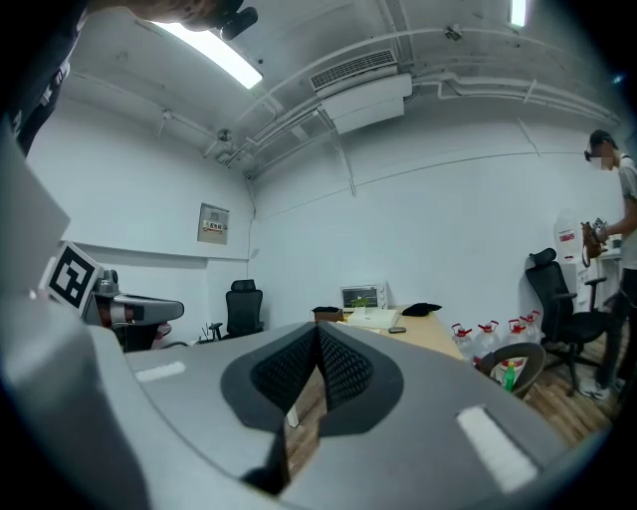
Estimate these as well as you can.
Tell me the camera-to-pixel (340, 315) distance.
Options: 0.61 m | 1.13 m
1.13 m
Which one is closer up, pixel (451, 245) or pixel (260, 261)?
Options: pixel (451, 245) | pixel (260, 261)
pixel (451, 245)
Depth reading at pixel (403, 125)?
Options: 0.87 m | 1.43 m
1.43 m
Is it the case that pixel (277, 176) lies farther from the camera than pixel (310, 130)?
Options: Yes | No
Yes
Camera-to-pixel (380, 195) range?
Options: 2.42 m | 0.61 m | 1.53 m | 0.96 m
1.53 m
